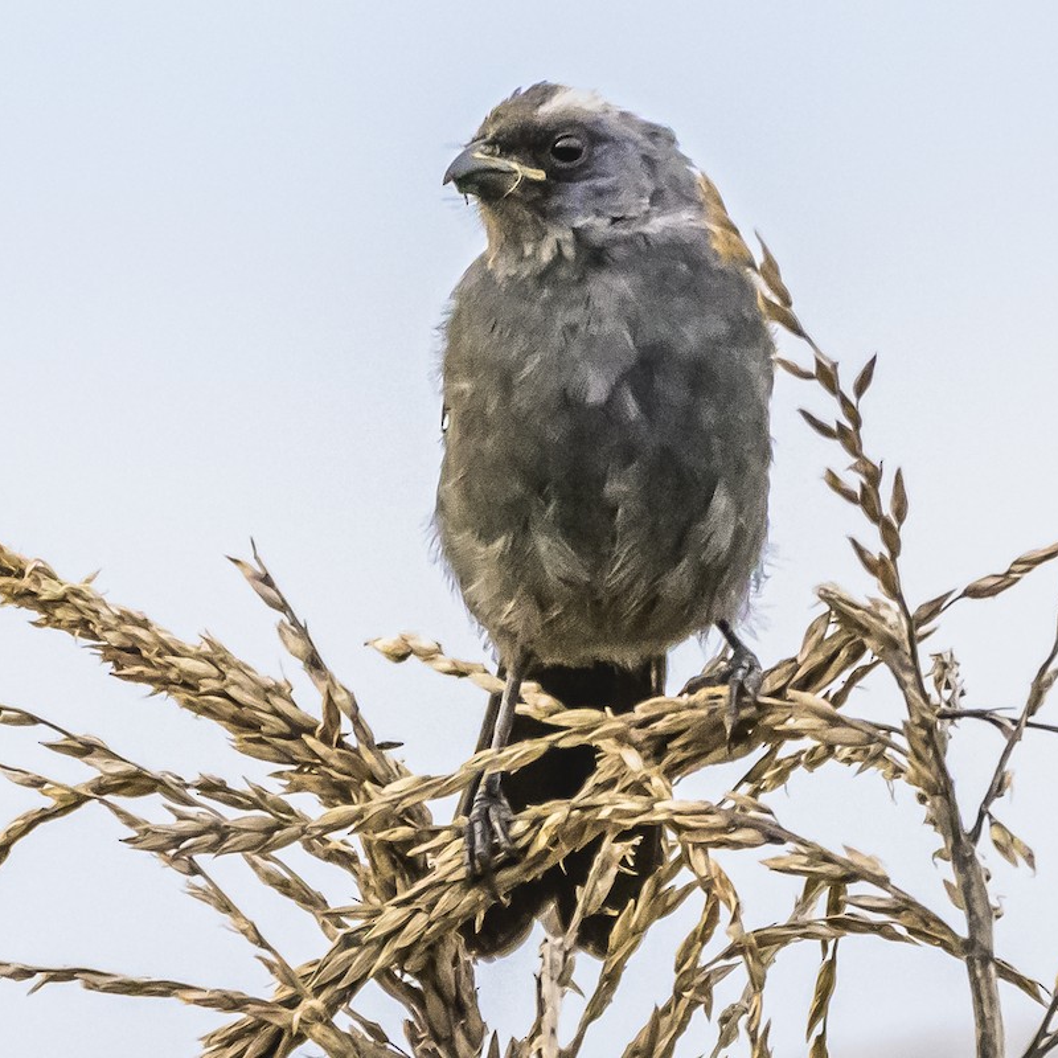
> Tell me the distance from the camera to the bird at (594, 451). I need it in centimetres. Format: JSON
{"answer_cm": 52.4}
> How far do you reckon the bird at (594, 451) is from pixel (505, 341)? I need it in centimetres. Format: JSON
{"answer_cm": 3.1}
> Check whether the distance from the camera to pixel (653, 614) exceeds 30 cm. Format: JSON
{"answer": true}
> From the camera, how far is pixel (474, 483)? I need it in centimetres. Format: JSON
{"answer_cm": 54.5}
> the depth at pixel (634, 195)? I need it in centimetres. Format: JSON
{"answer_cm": 54.1}
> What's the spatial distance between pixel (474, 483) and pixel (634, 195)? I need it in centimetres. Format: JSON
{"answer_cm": 6.9}
